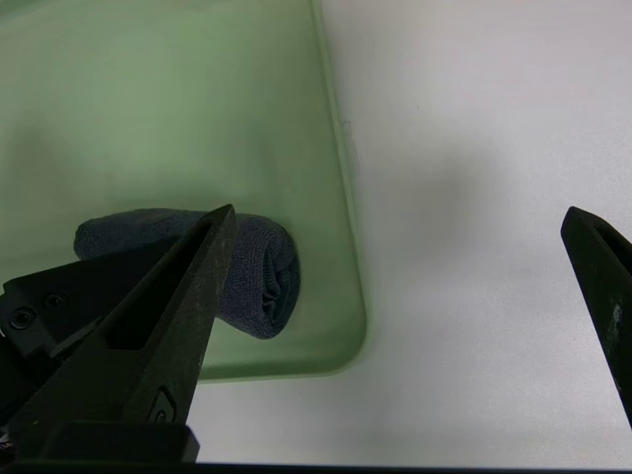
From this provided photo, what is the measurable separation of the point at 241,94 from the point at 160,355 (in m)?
0.215

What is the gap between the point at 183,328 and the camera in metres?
0.087

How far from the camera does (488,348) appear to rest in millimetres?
224

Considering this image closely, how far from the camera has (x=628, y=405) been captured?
3.12 inches

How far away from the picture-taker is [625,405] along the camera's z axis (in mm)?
80

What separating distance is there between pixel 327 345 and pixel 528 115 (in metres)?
0.170

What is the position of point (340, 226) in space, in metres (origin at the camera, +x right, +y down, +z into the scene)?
(0.014, -0.006, 0.248)

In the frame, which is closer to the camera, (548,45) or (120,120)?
(548,45)

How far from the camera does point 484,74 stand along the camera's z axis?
0.701 ft

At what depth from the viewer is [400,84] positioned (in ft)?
0.754

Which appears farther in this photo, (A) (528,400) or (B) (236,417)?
(B) (236,417)

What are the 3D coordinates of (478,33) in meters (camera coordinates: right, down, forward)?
(0.084, -0.105, 0.213)

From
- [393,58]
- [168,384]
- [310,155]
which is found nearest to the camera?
[168,384]

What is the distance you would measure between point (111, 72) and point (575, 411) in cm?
34.7

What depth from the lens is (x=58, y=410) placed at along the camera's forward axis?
0.065 metres

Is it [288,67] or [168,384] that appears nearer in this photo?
[168,384]

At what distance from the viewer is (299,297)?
0.854ft

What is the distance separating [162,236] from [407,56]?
0.156m

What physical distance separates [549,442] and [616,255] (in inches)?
6.83

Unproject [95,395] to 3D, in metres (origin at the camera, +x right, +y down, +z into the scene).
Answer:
(-0.033, 0.024, 0.067)

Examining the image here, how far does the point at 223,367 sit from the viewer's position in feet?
0.932

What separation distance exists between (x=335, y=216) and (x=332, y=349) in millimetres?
80

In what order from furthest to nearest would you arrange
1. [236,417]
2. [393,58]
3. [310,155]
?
[236,417], [310,155], [393,58]
